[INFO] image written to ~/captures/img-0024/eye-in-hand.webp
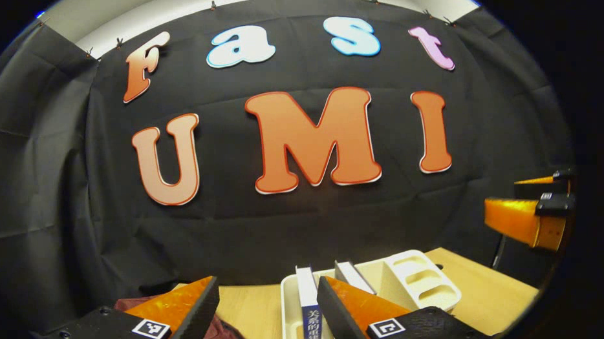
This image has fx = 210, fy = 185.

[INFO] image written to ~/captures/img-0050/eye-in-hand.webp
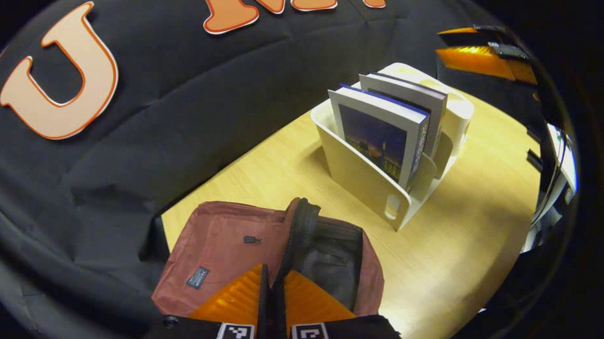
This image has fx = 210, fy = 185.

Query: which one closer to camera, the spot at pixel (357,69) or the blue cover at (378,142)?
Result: The blue cover at (378,142)
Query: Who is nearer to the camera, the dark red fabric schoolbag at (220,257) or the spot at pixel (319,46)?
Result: The dark red fabric schoolbag at (220,257)
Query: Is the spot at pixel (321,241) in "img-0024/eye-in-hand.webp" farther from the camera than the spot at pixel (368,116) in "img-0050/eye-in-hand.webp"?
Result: Yep
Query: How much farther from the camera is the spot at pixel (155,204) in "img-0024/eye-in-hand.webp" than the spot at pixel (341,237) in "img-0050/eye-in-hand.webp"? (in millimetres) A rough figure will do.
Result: 279 millimetres
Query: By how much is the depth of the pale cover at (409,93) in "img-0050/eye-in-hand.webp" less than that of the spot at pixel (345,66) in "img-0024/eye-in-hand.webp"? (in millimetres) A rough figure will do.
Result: 313 millimetres
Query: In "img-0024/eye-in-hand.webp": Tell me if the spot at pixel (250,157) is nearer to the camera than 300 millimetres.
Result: Nope
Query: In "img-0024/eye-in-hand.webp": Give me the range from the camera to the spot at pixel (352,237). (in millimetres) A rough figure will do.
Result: 653 millimetres
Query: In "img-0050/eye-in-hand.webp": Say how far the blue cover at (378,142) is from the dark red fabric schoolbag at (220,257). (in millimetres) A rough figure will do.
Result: 354 millimetres
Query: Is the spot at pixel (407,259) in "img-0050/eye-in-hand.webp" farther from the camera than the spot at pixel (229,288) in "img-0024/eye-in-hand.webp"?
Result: Nope
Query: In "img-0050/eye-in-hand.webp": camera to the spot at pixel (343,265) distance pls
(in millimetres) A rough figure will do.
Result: 291 millimetres
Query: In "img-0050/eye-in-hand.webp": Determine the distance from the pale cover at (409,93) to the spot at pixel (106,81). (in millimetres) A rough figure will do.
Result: 526 millimetres
